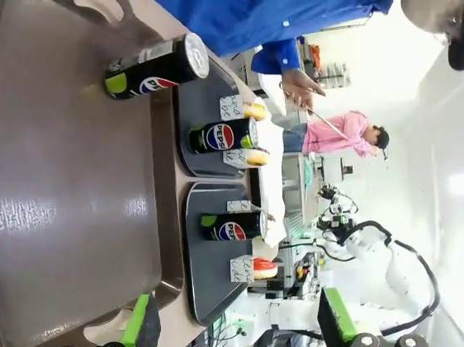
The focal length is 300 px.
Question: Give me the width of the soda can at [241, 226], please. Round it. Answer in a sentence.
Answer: In reality, the soda can at [241, 226] is 5 cm wide.

